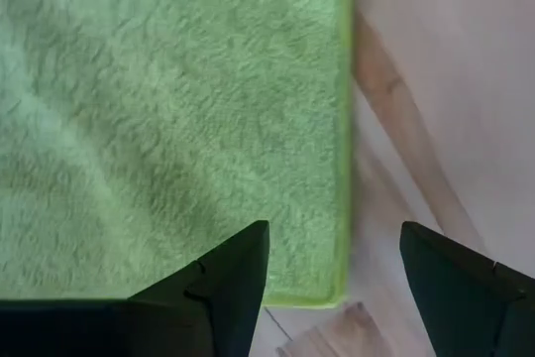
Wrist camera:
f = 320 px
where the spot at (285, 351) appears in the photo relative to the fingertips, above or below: below
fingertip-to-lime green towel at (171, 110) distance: 7.9 cm
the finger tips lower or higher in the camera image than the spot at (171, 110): lower
